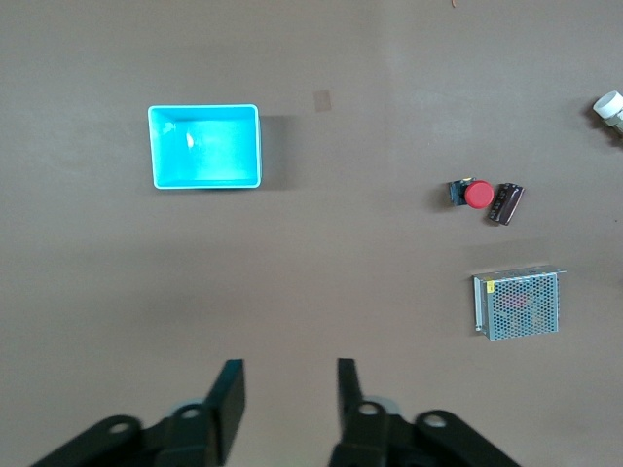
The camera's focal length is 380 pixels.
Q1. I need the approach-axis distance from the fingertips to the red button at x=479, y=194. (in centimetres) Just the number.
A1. 35.3

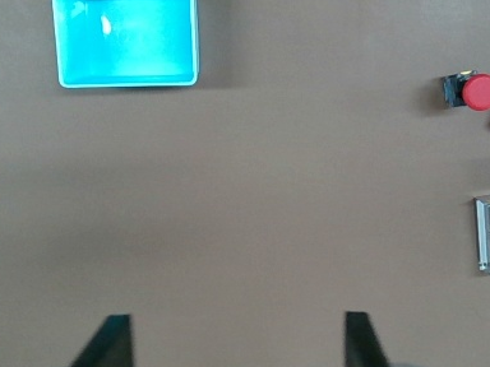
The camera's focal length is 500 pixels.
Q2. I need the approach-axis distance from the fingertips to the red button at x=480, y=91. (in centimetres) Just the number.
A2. 35.8

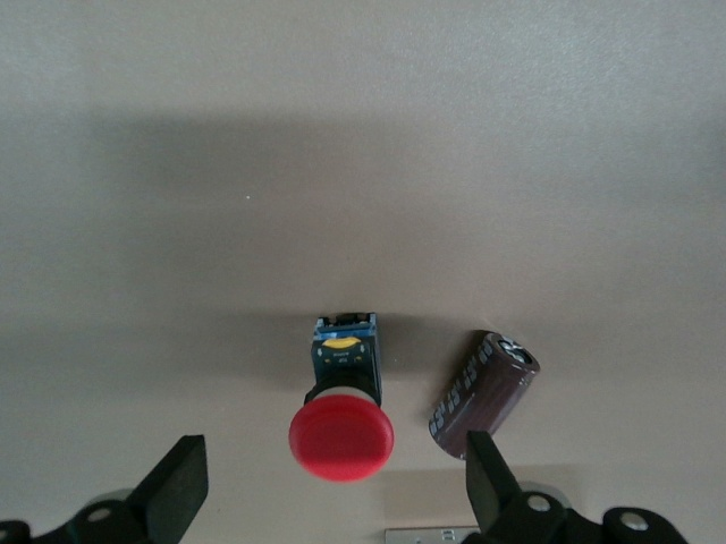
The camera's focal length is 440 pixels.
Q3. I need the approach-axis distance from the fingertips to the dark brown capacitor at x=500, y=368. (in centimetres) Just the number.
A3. 4.3

